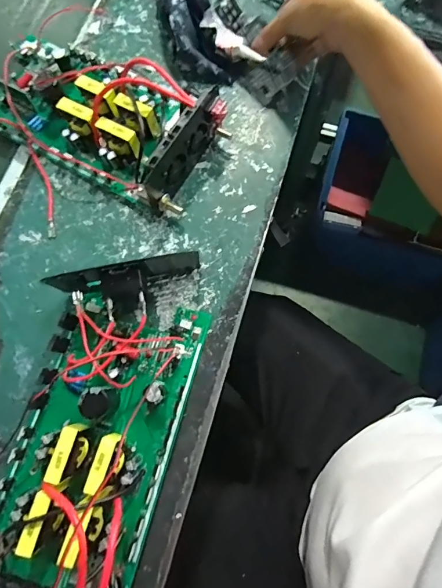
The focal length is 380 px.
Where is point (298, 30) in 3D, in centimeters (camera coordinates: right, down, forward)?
(8.0, -27.3, 37.1)

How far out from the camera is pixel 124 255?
1.284 ft

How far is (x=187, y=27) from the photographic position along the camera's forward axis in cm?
40.2

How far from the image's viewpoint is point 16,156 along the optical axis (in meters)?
0.42

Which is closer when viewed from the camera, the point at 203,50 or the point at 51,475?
the point at 51,475

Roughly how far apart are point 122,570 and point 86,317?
0.21m

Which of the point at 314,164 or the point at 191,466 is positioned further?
the point at 314,164

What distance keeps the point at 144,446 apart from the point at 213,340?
0.11 m

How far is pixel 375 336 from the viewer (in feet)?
3.44

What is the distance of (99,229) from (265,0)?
37.1 cm

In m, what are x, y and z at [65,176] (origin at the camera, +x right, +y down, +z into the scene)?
(-0.167, -0.127, 0.409)

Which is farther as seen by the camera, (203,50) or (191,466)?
(203,50)

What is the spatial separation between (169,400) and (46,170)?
27.8 centimetres

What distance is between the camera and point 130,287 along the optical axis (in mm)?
334

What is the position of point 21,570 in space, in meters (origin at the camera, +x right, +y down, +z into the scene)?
(-0.162, 0.225, 0.331)

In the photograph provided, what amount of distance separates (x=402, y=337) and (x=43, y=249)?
0.97 m

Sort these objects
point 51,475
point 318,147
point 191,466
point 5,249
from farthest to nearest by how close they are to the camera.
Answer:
point 318,147
point 5,249
point 191,466
point 51,475

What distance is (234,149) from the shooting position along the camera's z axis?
41.7 centimetres

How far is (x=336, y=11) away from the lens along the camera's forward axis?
0.33m

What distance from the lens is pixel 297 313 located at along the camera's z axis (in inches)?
23.71

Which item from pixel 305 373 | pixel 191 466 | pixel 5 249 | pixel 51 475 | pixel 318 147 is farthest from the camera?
pixel 318 147

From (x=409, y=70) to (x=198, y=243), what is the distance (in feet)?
0.83

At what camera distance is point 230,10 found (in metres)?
0.43
